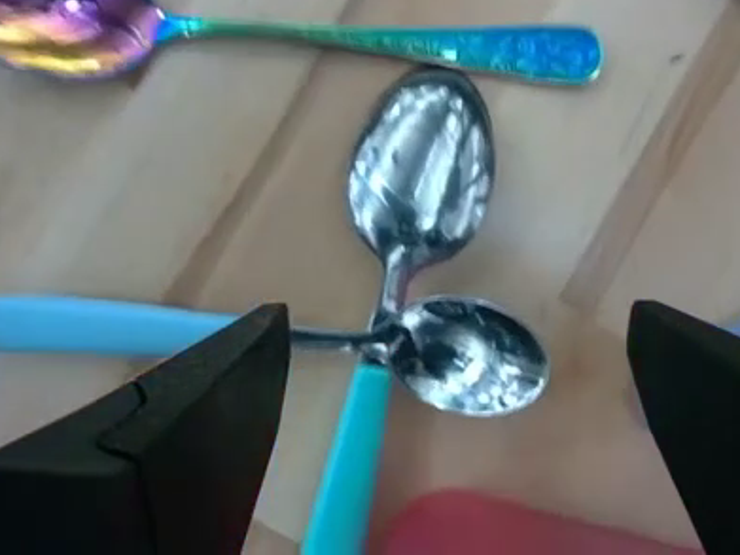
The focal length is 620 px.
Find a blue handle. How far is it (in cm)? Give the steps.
Pixel: (337, 523)
Endpoints: (328, 457), (376, 469)
Span in pixels = √((376 - 328)² + (469 - 457)²) = 49 px
Real span ≈ 1.3 cm
Distance = focal length · real span / span in pixels = 620 · 1.3 / 49 = 16.4 cm
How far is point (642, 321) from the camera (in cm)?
10.1
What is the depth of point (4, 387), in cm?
16.6
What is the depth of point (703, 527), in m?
0.085
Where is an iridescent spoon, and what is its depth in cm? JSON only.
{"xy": [31, 2], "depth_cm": 15.1}
